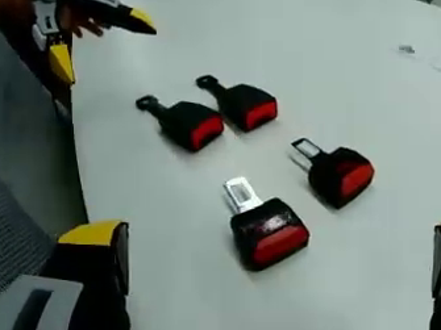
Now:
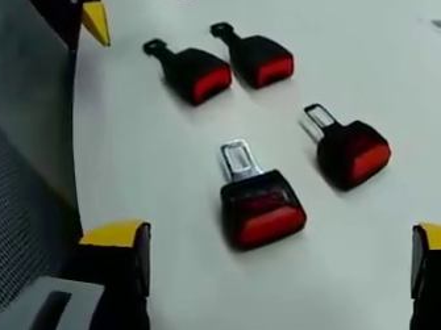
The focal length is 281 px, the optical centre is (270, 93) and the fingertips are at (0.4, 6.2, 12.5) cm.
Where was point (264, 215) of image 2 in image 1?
[272, 237]
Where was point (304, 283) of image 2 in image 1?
[311, 295]
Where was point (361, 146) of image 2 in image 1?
[347, 169]
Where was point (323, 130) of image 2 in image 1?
[311, 160]
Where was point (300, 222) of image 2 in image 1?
[304, 239]
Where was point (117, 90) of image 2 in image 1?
[118, 144]
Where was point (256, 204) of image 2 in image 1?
[263, 228]
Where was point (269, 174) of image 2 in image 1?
[270, 201]
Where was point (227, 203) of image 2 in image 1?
[237, 231]
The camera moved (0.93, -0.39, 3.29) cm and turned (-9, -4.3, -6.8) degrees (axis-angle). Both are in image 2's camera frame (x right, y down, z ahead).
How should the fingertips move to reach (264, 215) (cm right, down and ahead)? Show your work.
Same point in image 1: (272, 237)
Lens distortion: too large to triangulate
Depth ~ 17.0 cm
Right of the camera ~ -0.4 cm
Down from the camera ~ 8.0 cm
From the fingertips = (right, down, depth) - fingertips = (-0.4, 8.0, 17.0) - (0.4, 6.2, 12.5) = (-0.8, 1.8, 4.5) cm
Would the fingertips close on that exact spot? no
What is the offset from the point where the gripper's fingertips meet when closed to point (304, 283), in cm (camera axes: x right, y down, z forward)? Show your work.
Same point in image 1: (311, 295)
Lens distortion: too large to triangulate
Depth ~ 15.7 cm
Right of the camera ~ 2.3 cm
Down from the camera ~ 12.8 cm
From the fingertips = (right, down, depth) - fingertips = (2.3, 12.8, 15.7) - (0.4, 6.2, 12.5) = (1.9, 6.6, 3.2) cm
Would the fingertips close on that exact spot? no
